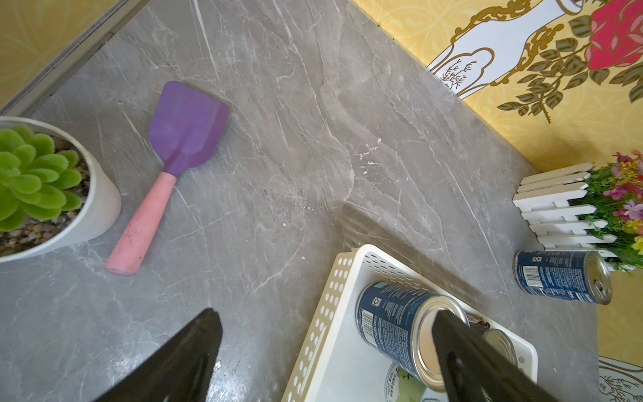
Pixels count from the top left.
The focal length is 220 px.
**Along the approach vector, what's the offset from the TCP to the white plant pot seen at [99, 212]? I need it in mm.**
approximately 95 mm

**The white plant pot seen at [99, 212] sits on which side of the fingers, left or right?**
left

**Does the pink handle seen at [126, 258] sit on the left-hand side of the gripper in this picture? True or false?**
true

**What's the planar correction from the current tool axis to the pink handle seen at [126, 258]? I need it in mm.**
183 mm to the left, then 56 mm down

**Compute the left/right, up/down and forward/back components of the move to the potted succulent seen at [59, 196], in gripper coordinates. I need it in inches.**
6.8 in to the left, then 0.8 in up, then 2.7 in forward

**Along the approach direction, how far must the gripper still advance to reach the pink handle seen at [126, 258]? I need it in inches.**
approximately 3.9 in

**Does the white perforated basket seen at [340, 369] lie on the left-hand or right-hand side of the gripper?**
right

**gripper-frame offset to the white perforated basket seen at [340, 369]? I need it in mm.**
23 mm to the right, then 240 mm down, then 106 mm forward

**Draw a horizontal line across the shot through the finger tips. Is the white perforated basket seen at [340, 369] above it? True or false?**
false

